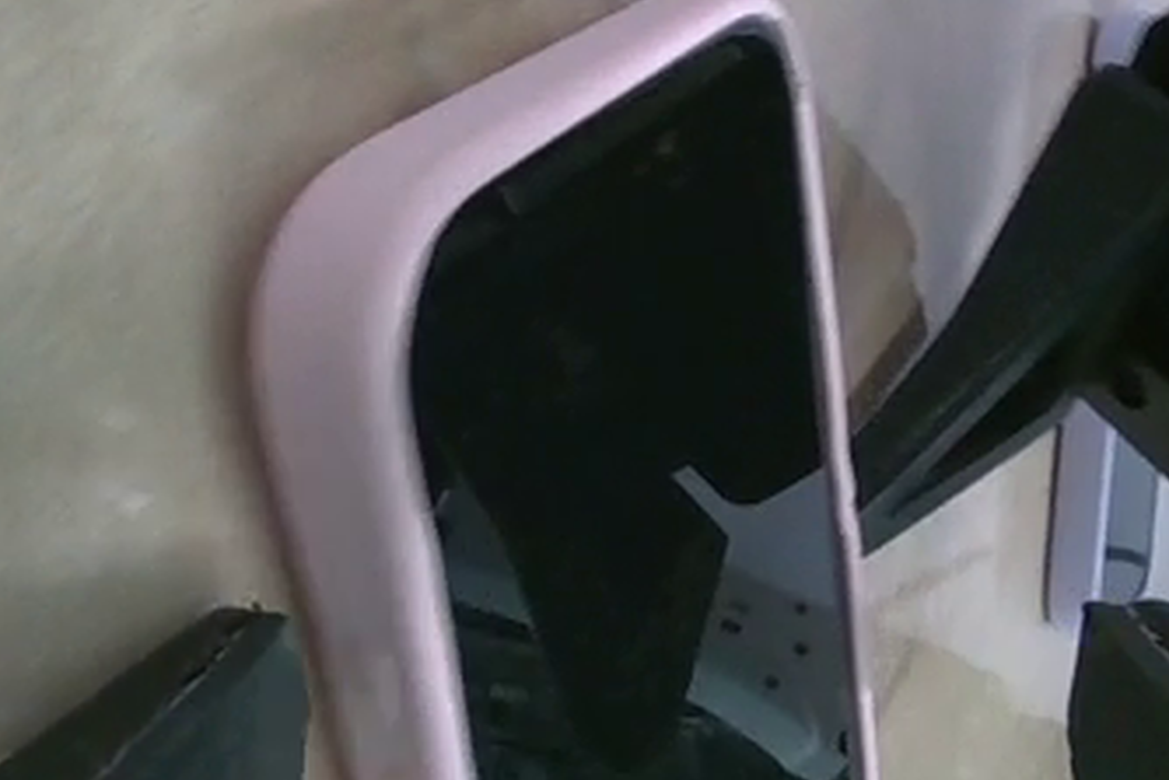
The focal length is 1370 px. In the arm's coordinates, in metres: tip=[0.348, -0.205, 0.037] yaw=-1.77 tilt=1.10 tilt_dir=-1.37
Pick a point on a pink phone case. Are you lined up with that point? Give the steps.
Pink phone case: at (334, 302)
Going straight down, the gripper lands at: (481, 639)
Offset right in the image ~ -0.011 m
Offset up in the image ~ 0.027 m
Image right, in the arm's axes = (cos(yaw), sin(yaw)) = (cos(-1.77), sin(-1.77)) = (-0.198, -0.980)
Image up, in the arm's axes = (-sin(yaw), cos(yaw)) = (0.980, -0.198)
Move = offset right * image right + offset up * image up = -0.011 * (-0.198, -0.980) + 0.027 * (0.980, -0.198) = (0.029, 0.005) m
Goal = tip + move = (0.348, -0.205) + (0.029, 0.005) = (0.377, -0.200) m
Distance to move = sqrt(0.029**2 + 0.005**2) = 0.029 m
Lined up (within 0.02 m)? 0.029 >= 0.02, so no
